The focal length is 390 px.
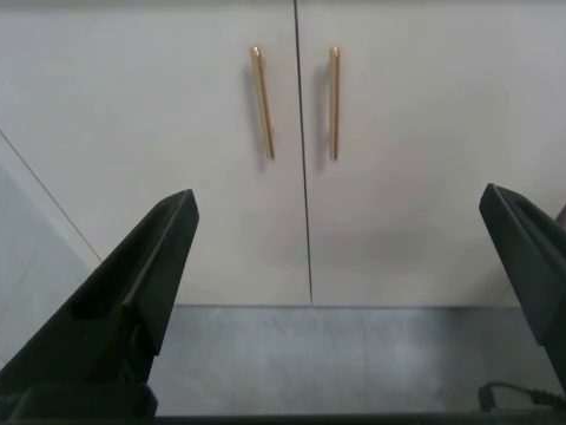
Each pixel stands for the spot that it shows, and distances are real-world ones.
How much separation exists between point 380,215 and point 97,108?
390 mm

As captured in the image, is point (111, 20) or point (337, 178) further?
point (337, 178)

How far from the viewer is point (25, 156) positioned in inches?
20.39

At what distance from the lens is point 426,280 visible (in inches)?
27.60

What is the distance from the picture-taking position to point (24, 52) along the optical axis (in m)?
0.403

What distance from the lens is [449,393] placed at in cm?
77.1

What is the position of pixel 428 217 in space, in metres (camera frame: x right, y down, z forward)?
(0.219, 0.008, 0.561)

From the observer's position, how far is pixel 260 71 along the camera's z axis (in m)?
0.381

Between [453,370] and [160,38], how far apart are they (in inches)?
32.33

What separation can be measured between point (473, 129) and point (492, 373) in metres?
0.614

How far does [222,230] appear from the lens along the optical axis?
0.610m

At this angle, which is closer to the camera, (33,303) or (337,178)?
(337,178)

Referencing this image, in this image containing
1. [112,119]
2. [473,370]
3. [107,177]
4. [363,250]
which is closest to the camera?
[112,119]

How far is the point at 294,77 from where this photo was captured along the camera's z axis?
398 millimetres

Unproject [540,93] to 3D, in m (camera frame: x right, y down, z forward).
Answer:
(0.279, -0.129, 0.393)

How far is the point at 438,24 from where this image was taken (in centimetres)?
34.5

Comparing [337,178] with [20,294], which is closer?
[337,178]

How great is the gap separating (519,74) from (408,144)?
0.444 ft

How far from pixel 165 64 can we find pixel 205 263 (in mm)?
376

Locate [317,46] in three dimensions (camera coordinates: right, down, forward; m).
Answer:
(0.034, -0.161, 0.372)

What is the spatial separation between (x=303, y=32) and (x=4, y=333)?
60.2cm

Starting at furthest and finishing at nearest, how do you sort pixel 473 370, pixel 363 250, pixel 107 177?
pixel 473 370
pixel 363 250
pixel 107 177

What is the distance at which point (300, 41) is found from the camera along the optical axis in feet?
1.211
